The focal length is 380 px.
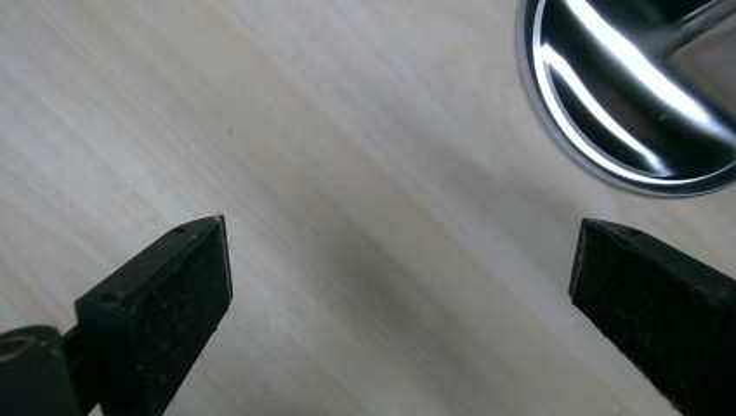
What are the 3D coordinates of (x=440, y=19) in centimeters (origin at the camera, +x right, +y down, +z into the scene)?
(3.2, -8.4, 16.7)

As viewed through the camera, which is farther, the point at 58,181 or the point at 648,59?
the point at 648,59

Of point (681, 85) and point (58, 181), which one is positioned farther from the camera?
point (681, 85)

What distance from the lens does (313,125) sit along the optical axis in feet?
0.527

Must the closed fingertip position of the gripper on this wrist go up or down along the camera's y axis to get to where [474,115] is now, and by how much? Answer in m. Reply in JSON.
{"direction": "up", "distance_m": 0.048}

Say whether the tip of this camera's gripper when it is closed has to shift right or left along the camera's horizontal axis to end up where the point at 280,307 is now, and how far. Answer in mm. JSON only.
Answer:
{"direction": "left", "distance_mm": 45}

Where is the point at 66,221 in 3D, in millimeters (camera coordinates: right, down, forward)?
(-121, 5, 150)

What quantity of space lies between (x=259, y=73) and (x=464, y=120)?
9.1 cm

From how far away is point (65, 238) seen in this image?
0.150 meters

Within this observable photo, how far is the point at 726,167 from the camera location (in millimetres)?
176

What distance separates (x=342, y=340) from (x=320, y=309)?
0.054 ft

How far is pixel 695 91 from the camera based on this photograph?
0.174 m

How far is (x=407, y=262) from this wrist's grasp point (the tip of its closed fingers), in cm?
5.4

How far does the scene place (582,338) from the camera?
170mm

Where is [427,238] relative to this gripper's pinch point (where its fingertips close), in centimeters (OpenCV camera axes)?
(1.7, 0.7, 5.2)

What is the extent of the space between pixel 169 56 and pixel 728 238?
267mm

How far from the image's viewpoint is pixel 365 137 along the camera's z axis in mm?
162

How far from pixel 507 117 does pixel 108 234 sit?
17.6 centimetres

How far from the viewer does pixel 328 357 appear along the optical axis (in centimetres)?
15.9

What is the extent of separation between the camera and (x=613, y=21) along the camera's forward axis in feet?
0.561

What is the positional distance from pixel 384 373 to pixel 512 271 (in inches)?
2.83

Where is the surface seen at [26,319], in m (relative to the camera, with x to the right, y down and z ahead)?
(-0.134, 0.044, 0.148)

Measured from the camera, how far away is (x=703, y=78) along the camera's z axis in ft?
0.572

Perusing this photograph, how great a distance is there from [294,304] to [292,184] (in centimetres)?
5.0
